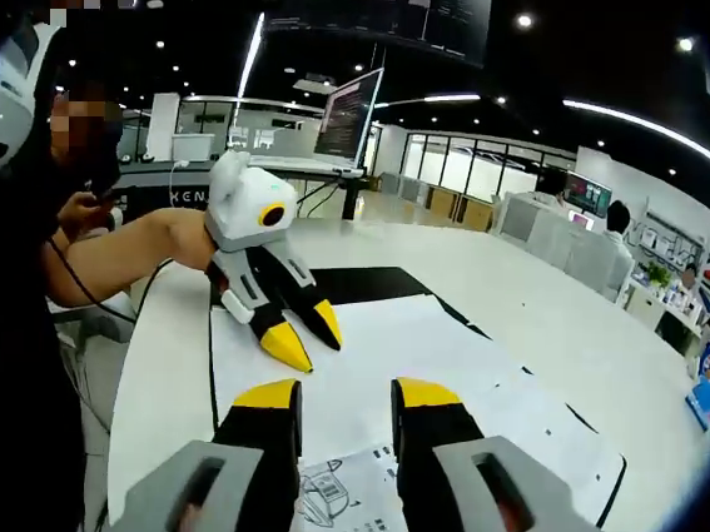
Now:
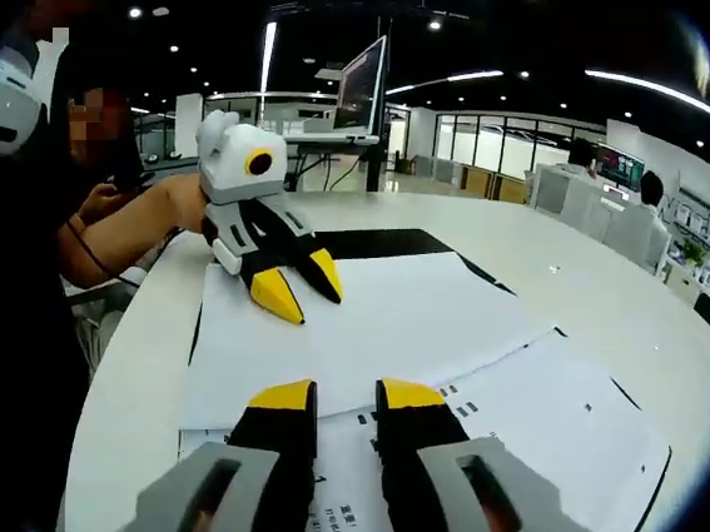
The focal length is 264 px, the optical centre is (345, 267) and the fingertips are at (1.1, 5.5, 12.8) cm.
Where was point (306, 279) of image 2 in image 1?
[309, 328]
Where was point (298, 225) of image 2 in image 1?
[301, 274]
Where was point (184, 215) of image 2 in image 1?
[188, 256]
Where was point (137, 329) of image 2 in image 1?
[146, 372]
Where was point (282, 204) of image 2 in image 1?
[285, 251]
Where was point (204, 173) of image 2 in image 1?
[213, 218]
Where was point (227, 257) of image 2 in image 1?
[238, 308]
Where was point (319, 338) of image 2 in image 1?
[325, 384]
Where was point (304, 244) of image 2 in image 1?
[307, 295]
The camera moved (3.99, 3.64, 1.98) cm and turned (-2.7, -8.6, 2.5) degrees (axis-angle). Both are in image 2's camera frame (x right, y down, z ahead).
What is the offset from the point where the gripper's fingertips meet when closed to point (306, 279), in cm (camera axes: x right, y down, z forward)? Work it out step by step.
Same point in image 1: (309, 328)
Lens distortion: small
Corrected for the turn = (309, 328) rotated by (2.7, 8.6, -2.5) degrees = (351, 315)
Shift in x = 351 - 306 = 45 px
Pixels from centre = 351 - 345 = 6 px
Depth = (focal length * move right - pixels from centre * move ahead) / shift = (264 * 3.99 - 6 * 1.98) / 45 = (1053.36 - 11.88) / 45 = 1041.48 / 45 = 23.1 cm
Right of the camera = (x - centre x) * depth / focal length = (306 - 345) * 23.1 / 264 = -3.4 cm
Down from the camera = (y - centre y) * depth / focal length = (279 - 267) * 23.1 / 264 = 1.1 cm
Offset = (right, down, depth) - fingertips = (-3.4, 1.1, 23.1) - (1.1, 5.5, 12.8) = (-4.5, -4.4, 10.3) cm
If I closed now, would that point be between the fingertips? no
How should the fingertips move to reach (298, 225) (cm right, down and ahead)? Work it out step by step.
Same point in image 1: (301, 274)
Lens distortion: small
Corrected for the turn = (301, 274) rotated by (2.7, 8.6, -2.5) degrees = (341, 263)
Shift in x = 341 - 298 = 43 px
Pixels from centre = 341 - 345 = -4 px
Depth = (focal length * move right - pixels from centre * move ahead) / shift = (264 * 3.99 - (-4) * 1.98) / 43 = (1053.36 - (-7.92)) / 43 = 1061.28 / 43 = 24.7 cm
Right of the camera = (x - centre x) * depth / focal length = (298 - 345) * 24.7 / 264 = -4.4 cm
Down from the camera = (y - centre y) * depth / focal length = (225 - 267) * 24.7 / 264 = -3.9 cm
Offset = (right, down, depth) - fingertips = (-4.4, -3.9, 24.7) - (1.1, 5.5, 12.8) = (-5.5, -9.4, 11.9) cm
If I closed now, would that point be between the fingertips? no
